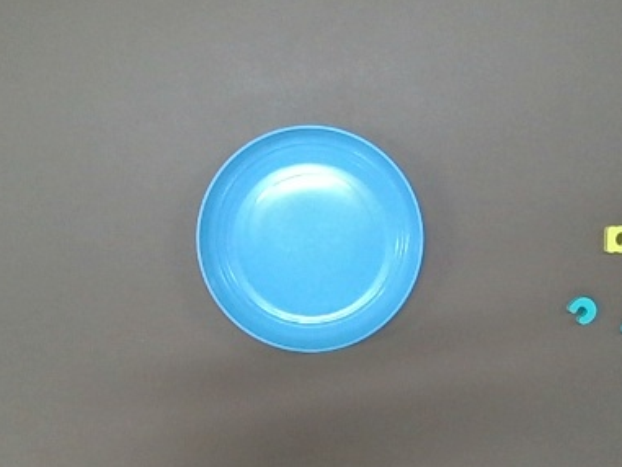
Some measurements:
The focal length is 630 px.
please estimate depth for pixel 356,297
Measure in cm. Answer in JSON. -> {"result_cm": 56.9}
please estimate depth for pixel 263,59
Measure in cm. Answer in JSON. -> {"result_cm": 57.0}
please estimate depth for pixel 565,271
Measure in cm. Answer in JSON. -> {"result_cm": 57.6}
please estimate depth for pixel 154,306
Measure in cm. Answer in JSON. -> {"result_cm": 58.2}
please estimate depth for pixel 537,294
Measure in cm. Answer in JSON. -> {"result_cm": 57.7}
please estimate depth for pixel 583,332
Measure in cm. Answer in JSON. -> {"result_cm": 57.8}
camera to pixel 482,128 distance pls
Measure in cm. Answer in JSON. -> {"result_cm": 57.1}
What distance separates pixel 154,306 from pixel 583,332 in cm? Answer in JSON. -> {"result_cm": 39.8}
